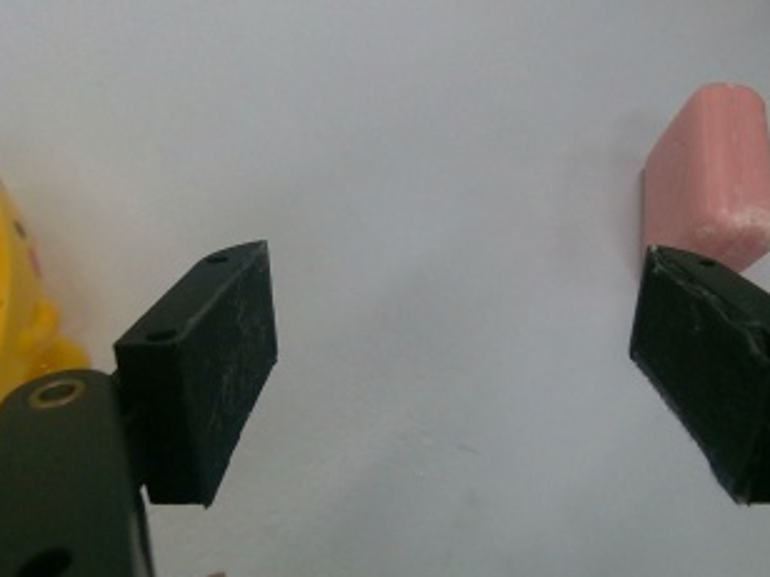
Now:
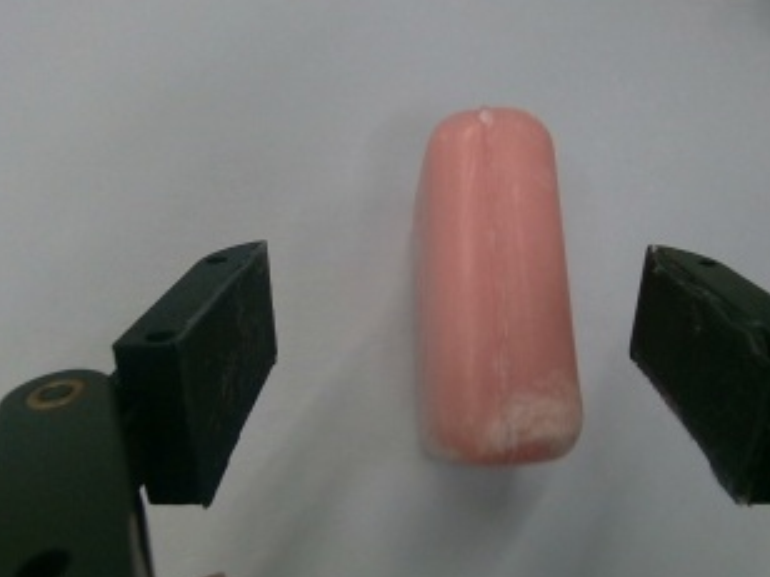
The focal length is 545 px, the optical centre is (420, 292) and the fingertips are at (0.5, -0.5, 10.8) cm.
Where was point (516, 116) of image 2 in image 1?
[747, 89]
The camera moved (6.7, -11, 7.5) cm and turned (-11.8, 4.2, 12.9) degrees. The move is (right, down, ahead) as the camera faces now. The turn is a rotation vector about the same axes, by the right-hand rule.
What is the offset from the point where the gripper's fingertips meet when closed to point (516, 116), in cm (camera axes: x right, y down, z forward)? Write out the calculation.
In image 1: (747, 89)
Lens distortion: small
Without the rotation = (747, 89) rotated by (11.8, -4.2, -12.9) degrees = (660, -112)
Parallax in y = -112 - 116 = -228 px
Pixels from centre = -112 - 292 = -404 px
Depth = (focal length * move down - pixels from centre * move ahead) / parallax = (545 * (-11) - (-404) * 7.5) / (-228) = (-5995 - (-3030)) / (-228) = -2965 / (-228) = 13.0 cm
Right of the camera = (x - centre x) * depth / focal length = (516 - 420) * 13.0 / 545 = 2.3 cm
Down from the camera = (y - centre y) * depth / focal length = (116 - 292) * 13.0 / 545 = -4.2 cm
Offset = (right, down, depth) - fingertips = (2.3, -4.2, 13.0) - (0.5, -0.5, 10.8) = (1.8, -3.7, 2.2) cm
Would the fingertips close on that exact spot? no
